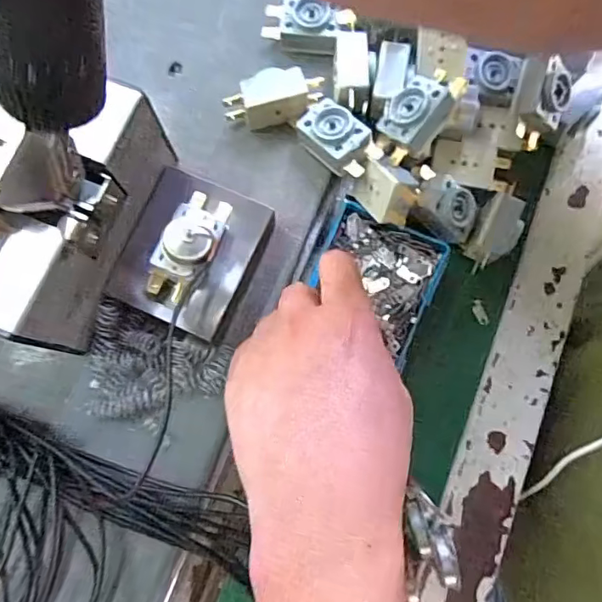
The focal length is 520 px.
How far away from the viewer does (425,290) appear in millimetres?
315

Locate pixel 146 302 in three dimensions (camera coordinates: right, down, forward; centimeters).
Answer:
(-8.3, 0.1, 27.6)

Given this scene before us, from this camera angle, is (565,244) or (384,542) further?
(565,244)

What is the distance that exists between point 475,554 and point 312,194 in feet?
0.746

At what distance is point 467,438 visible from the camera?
0.318m

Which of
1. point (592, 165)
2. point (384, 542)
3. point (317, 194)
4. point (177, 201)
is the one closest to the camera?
point (384, 542)

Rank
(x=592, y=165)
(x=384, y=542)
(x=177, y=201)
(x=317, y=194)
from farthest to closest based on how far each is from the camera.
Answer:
(x=592, y=165)
(x=317, y=194)
(x=177, y=201)
(x=384, y=542)

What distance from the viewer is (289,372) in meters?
0.215

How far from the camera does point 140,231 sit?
0.286 metres

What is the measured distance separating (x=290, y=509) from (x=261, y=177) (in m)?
0.198

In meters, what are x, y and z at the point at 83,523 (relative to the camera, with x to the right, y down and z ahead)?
(-0.112, 0.114, 0.265)

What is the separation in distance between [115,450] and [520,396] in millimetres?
238

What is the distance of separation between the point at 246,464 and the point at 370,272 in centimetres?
15.5

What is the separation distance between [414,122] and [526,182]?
0.330 ft

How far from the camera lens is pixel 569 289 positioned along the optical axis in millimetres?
336

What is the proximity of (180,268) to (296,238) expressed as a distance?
0.248 feet

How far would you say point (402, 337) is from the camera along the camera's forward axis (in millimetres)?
314

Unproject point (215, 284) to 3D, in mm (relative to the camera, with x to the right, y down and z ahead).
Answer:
(-46, -9, 279)

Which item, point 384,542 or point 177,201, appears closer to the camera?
point 384,542

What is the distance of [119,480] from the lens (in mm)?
277

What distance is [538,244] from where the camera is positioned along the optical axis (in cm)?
33.8

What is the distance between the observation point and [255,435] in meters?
0.210

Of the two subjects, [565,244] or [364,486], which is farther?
[565,244]
